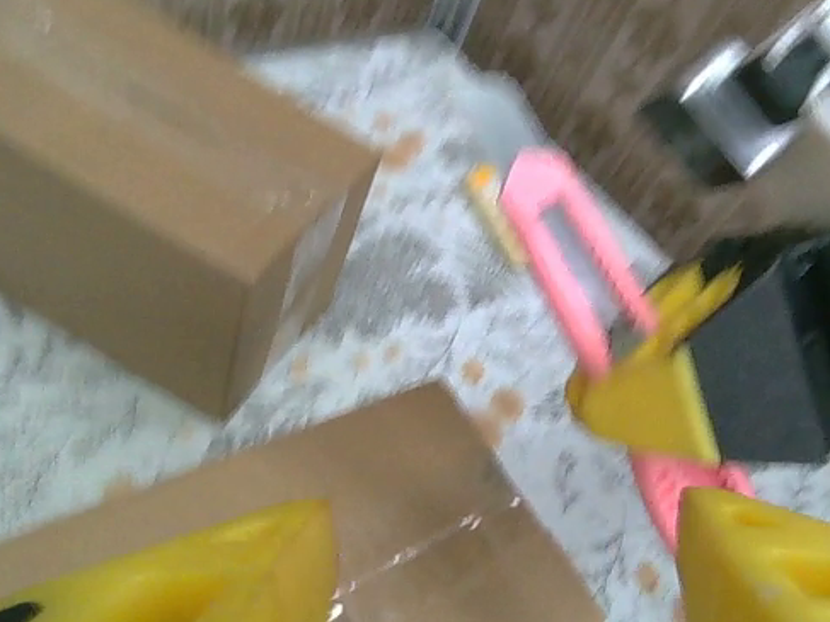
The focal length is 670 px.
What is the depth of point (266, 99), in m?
0.397
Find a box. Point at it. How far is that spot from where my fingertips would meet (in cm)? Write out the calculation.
Where the fingertips would meet: pixel (500, 525), depth ≈ 9.4 cm
Box: pixel (154, 200), depth ≈ 32.5 cm
Forward = object depth - fingertip depth = 32.5 - 9.4 = 23.1 cm
Right of the fingertips ≈ -16.6 cm
Down from the fingertips ≈ -7.5 cm
Straight-line distance = √(forward² + right² + down²) = √(23.1² + (-16.6)² + (-7.5)²) = 29.4 cm
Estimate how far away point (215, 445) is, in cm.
42.6
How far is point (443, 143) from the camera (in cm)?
72.3
